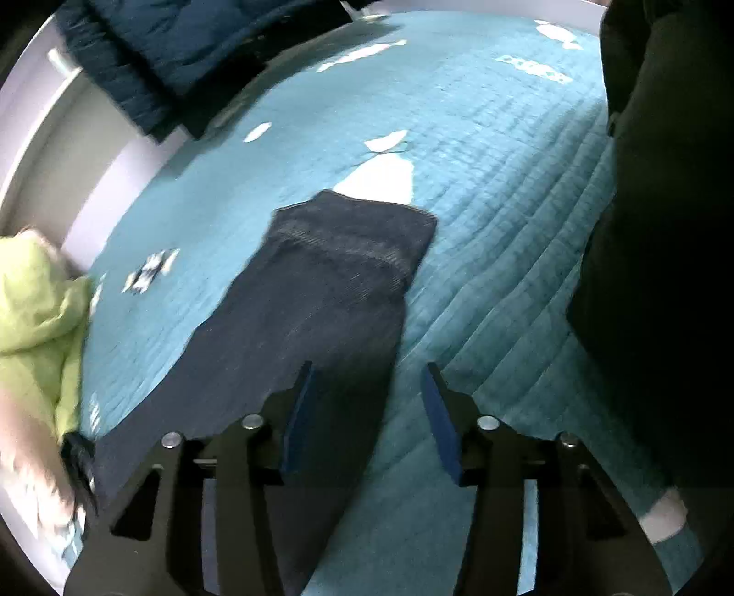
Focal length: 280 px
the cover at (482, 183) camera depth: 0.166 m
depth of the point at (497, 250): 0.143 m
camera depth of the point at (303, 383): 0.101 m
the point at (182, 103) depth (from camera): 0.311 m
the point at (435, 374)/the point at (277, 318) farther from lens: The point at (277, 318)
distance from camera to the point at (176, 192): 0.393 m
